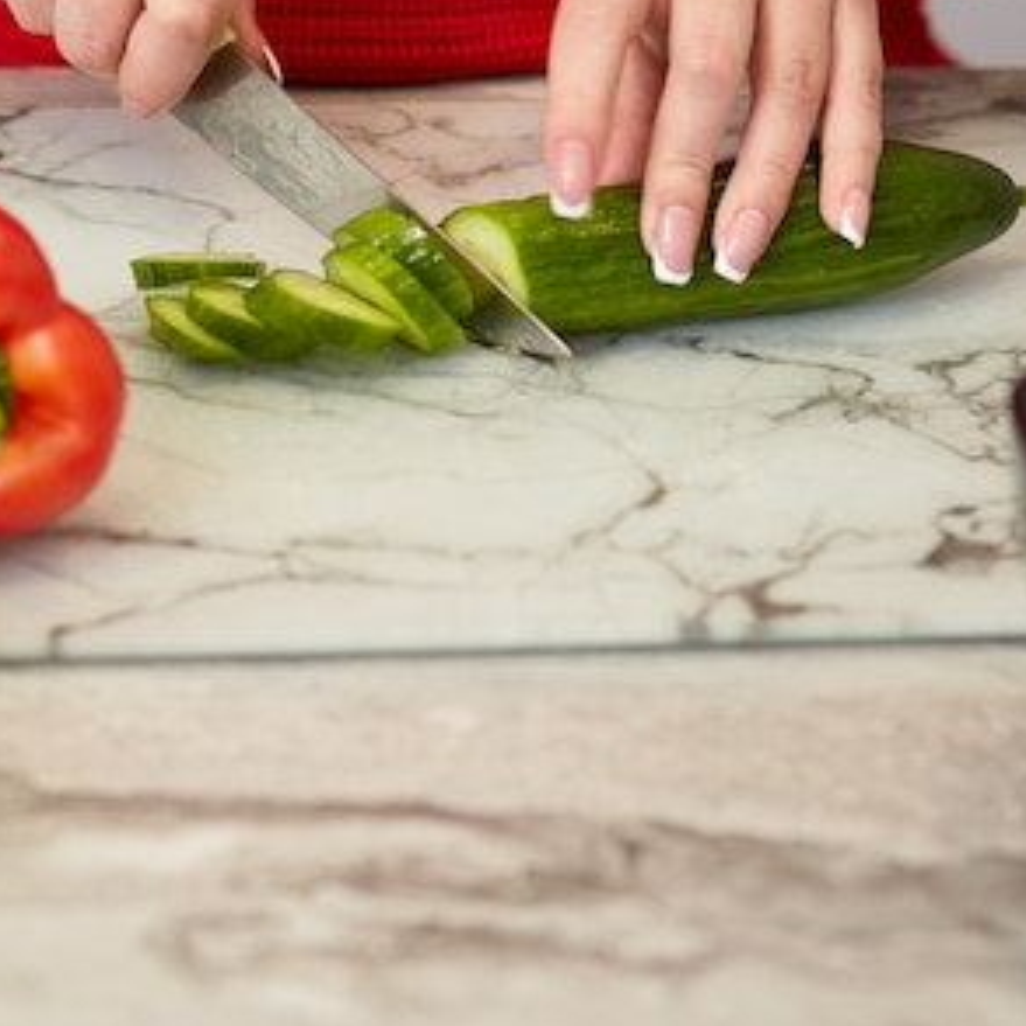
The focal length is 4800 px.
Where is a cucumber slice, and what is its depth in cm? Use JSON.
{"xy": [320, 309], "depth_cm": 121.3}
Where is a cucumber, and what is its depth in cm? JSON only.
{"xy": [583, 267], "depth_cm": 124.2}
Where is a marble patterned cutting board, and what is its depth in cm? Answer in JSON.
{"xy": [498, 435], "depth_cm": 119.7}
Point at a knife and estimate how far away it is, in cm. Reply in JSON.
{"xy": [306, 159], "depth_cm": 130.4}
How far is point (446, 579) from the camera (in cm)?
112.4
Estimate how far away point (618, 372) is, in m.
1.239
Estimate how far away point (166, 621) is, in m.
1.099
